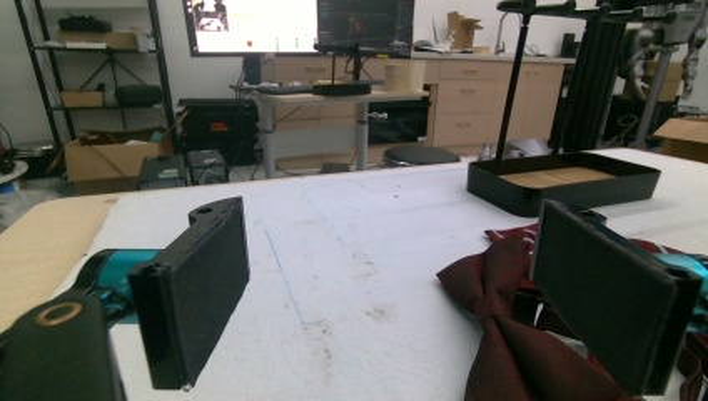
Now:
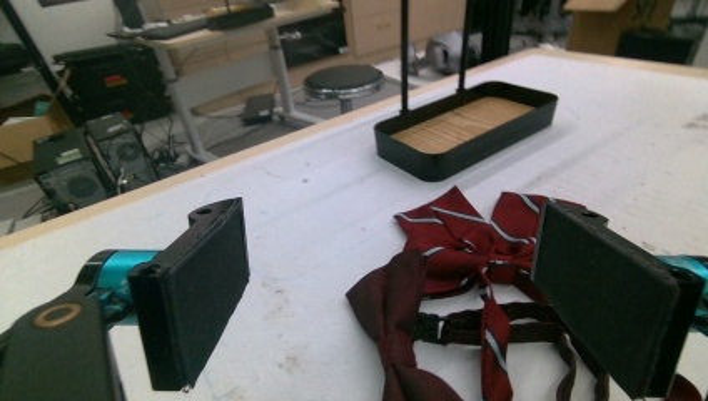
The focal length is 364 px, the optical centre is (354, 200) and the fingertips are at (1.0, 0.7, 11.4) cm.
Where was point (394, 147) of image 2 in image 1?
[487, 181]
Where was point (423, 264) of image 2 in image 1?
[526, 248]
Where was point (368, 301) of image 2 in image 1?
[463, 274]
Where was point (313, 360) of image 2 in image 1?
[400, 316]
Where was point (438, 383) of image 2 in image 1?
[544, 335]
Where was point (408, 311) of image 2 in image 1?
[510, 281]
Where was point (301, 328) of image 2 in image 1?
[389, 292]
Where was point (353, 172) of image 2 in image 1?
[442, 198]
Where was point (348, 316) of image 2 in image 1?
[437, 292]
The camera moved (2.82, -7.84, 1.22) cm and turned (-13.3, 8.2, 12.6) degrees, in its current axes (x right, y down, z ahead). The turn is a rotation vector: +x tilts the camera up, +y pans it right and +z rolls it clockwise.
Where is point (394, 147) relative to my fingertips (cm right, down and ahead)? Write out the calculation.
Same point in image 1: (487, 181)
Lens distortion: small
Without the rotation = (487, 181) rotated by (13.3, -8.2, -12.6) degrees = (419, 73)
Disparity in y = 73 − 147 = -74 px
Pixels from centre = 73 − 200 = -127 px
Depth = (focal length × move down − pixels from centre × move ahead) / disparity = (364 × (-7.84) − (-127) × 1.22) / (-74) = (-2853.76 − (-154.94)) / (-74) = -2698.82 / (-74) = 36.5 cm
Right of the camera = (x − centre x) × depth / focal length = (394 − 354) × 36.5 / 364 = 4.0 cm
Down from the camera = (y − centre y) × depth / focal length = (147 − 200) × 36.5 / 364 = -5.3 cm
From the fingertips = (right, down, depth) − fingertips = (4.0, -5.3, 36.5) − (1.0, 0.7, 11.4) = (3.0, -6.0, 25.1) cm
Between the fingers? no
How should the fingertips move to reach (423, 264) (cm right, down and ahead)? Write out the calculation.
Same point in image 1: (526, 248)
Lens distortion: small
Without the rotation = (526, 248) rotated by (13.3, -8.2, -12.6) degrees = (464, 132)
Disparity in y = 132 − 264 = -132 px
Pixels from centre = 132 − 200 = -68 px
Depth = (focal length × move down − pixels from centre × move ahead) / disparity = (364 × (-7.84) − (-68) × 1.22) / (-132) = (-2853.76 − (-82.96)) / (-132) = -2770.8 / (-132) = 21.0 cm
Right of the camera = (x − centre x) × depth / focal length = (423 − 354) × 21.0 / 364 = 4.0 cm
Down from the camera = (y − centre y) × depth / focal length = (264 − 200) × 21.0 / 364 = 3.7 cm
From the fingertips = (right, down, depth) − fingertips = (4.0, 3.7, 21.0) − (1.0, 0.7, 11.4) = (3.0, 3.0, 9.6) cm
Between the fingers? no
